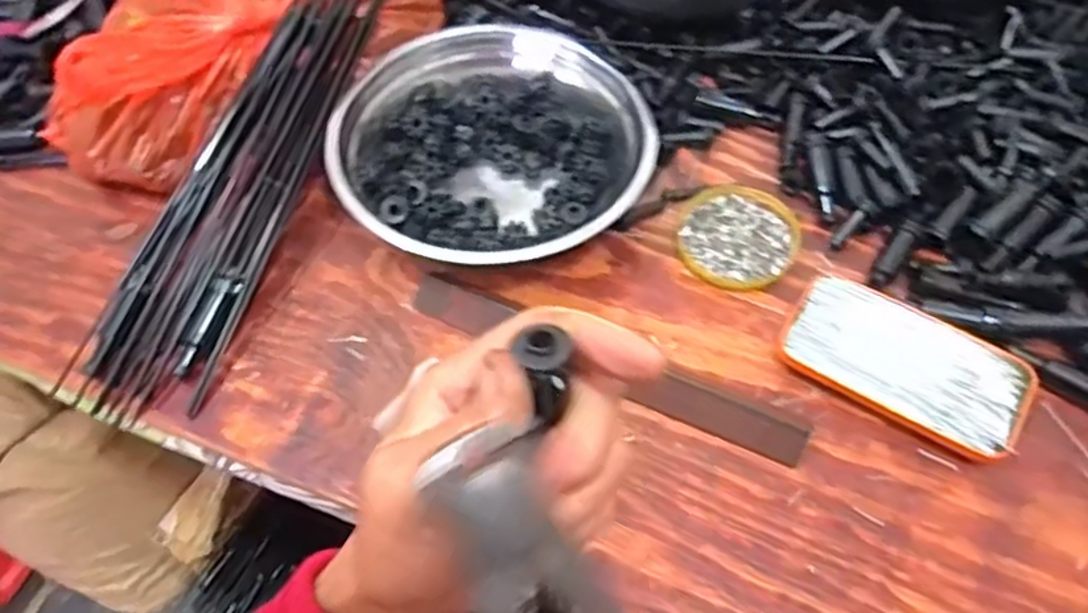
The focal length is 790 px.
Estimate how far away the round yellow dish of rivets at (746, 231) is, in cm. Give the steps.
Endpoints: (676, 237), (800, 237)
Actual size ≈ 8.9 cm
Size in the image = 800 - 676 = 124 px
Distance from the camera = focal length * actual size / size in the image = 790 * 8.9 / 124 = 56.7 cm
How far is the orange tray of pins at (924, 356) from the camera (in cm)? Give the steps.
Endpoints: (796, 310), (1025, 423)
Actual size ≈ 16.2 cm
Size in the image = sqrt((1025 - 796)^2 + (423 - 310)^2) = 255 px
Distance from the camera = focal length * actual size / size in the image = 790 * 16.2 / 255 = 50.2 cm
